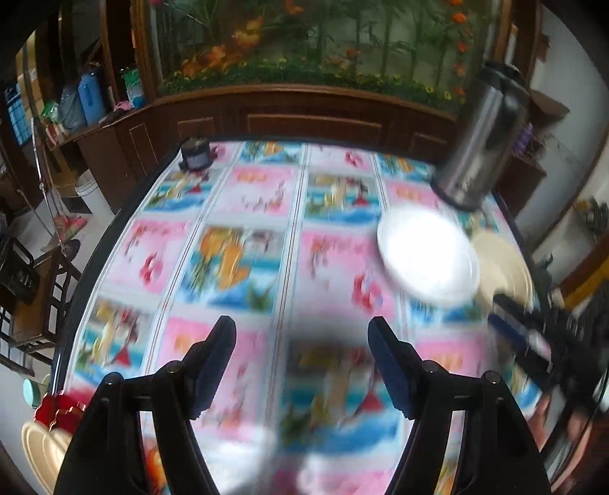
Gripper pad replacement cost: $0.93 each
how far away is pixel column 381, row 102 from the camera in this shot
0.860 metres
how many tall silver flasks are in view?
Just one
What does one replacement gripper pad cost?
$0.93
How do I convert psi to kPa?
Multiply the psi value by about 6.895 to get kPa.
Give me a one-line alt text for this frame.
A black gripper reaches over a table with a colourful pink and blue patterned cover in a cluttered room.
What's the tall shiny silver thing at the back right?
It's a metal thermos-style flask with a dark top.
